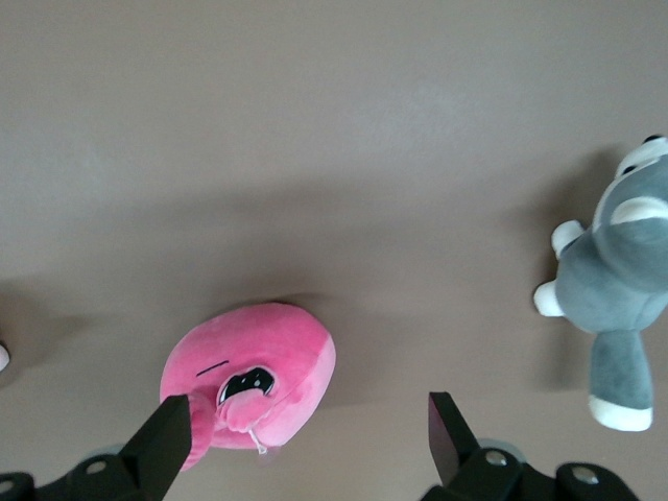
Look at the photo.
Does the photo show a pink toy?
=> yes
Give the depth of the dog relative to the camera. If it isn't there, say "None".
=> 0.379 metres or so.
